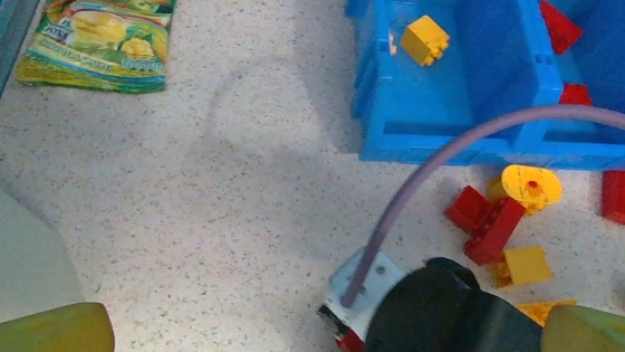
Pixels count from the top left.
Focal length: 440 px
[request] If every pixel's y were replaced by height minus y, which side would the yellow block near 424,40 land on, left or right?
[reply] right
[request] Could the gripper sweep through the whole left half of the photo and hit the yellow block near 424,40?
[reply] no
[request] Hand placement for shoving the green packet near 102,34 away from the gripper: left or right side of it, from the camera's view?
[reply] right
